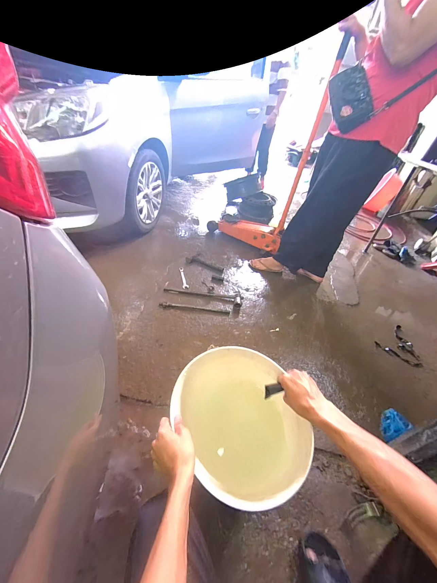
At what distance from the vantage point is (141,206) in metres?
1.574

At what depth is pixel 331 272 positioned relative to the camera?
1661mm

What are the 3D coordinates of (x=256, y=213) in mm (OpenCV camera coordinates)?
(351, -725, 2224)

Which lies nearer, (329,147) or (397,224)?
(329,147)

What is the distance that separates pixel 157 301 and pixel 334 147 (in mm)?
1094

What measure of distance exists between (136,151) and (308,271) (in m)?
1.248

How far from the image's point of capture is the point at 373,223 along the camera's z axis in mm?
2330

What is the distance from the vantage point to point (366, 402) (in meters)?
0.937

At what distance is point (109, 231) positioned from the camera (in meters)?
1.468

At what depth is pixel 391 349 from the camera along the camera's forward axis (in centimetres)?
116.5

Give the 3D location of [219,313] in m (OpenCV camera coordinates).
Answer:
(0.003, 0.113, 1.242)

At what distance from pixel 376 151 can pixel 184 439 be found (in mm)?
1236

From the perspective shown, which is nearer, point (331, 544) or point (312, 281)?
point (331, 544)

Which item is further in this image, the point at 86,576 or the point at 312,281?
the point at 312,281

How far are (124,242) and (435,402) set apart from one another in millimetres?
1808

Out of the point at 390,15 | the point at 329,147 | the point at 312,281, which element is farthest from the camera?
the point at 312,281

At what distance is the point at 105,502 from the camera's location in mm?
630

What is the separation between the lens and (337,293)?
1505 millimetres

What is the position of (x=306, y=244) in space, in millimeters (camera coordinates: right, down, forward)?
(523, -279, 1423)

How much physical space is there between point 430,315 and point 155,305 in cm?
172.1

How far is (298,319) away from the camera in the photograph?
4.186 feet

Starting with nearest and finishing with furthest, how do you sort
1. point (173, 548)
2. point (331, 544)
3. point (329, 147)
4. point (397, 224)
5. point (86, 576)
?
point (173, 548), point (86, 576), point (331, 544), point (329, 147), point (397, 224)

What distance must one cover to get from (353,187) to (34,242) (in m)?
1.307
